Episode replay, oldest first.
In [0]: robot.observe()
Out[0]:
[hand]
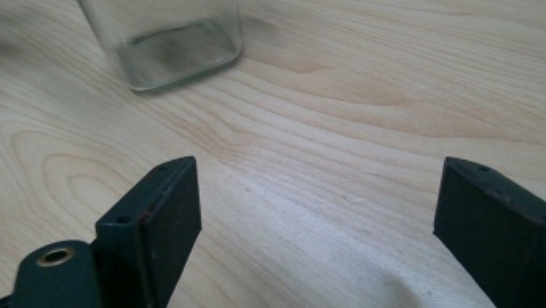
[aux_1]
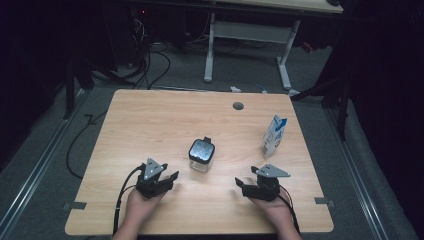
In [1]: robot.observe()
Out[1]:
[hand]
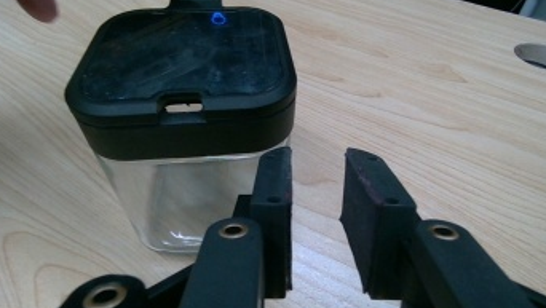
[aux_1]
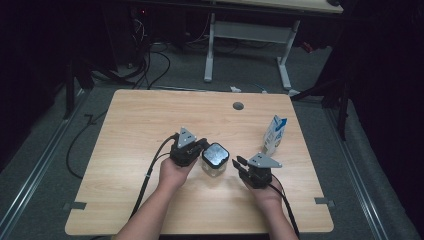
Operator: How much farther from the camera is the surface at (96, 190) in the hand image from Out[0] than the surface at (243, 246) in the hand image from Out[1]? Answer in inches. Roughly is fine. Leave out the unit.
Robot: 3
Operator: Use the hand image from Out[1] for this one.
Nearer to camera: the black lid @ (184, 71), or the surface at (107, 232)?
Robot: black lid @ (184, 71)
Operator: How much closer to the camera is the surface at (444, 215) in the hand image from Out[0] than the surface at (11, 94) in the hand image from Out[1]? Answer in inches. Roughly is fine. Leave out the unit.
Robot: 7
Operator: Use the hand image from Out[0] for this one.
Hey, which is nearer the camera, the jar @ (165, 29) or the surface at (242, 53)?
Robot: jar @ (165, 29)
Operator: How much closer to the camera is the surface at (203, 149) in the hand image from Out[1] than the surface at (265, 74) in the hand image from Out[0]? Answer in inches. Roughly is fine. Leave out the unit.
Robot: 3
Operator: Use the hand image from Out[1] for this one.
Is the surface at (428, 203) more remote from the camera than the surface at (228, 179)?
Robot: yes
